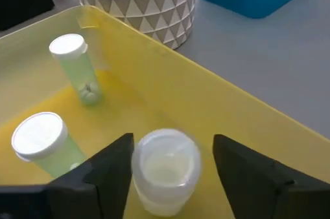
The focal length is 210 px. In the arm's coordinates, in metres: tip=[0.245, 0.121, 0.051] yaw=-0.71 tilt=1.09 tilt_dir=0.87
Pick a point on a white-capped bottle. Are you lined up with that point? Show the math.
White-capped bottle: at (166, 170)
Where the gripper would land if lowered straight down: (174, 142)
Gap right in the image ≈ -0.005 m
Gap up in the image ≈ -0.019 m
Image right, in the arm's axes = (cos(yaw), sin(yaw)) = (cos(-0.71), sin(-0.71)) = (0.758, -0.652)
Image up, in the arm's axes = (-sin(yaw), cos(yaw)) = (0.652, 0.758)
Move = gap right · image right + gap up · image up = -0.005 · (0.758, -0.652) + (-0.019) · (0.652, 0.758) = (-0.016, -0.011) m
Target = tip + move = (0.245, 0.121) + (-0.016, -0.011) = (0.229, 0.110) m
Length of the move = √((-0.016)² + (-0.011)²) = 0.019 m
Lined up (within 0.02 m)? 0.019 < 0.02, so yes
